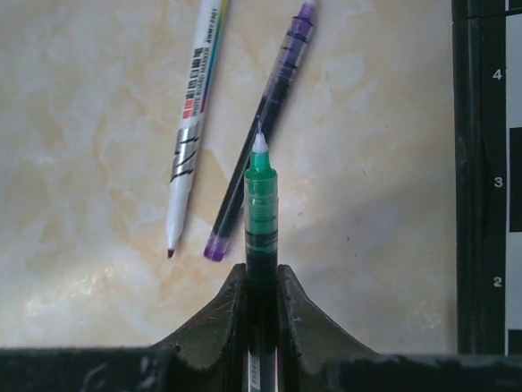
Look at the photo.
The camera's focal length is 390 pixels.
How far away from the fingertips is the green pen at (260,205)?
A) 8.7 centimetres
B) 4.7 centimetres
B) 4.7 centimetres
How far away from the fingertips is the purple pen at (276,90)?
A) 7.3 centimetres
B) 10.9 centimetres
A) 7.3 centimetres
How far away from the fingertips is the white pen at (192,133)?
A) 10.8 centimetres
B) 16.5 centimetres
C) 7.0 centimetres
C) 7.0 centimetres
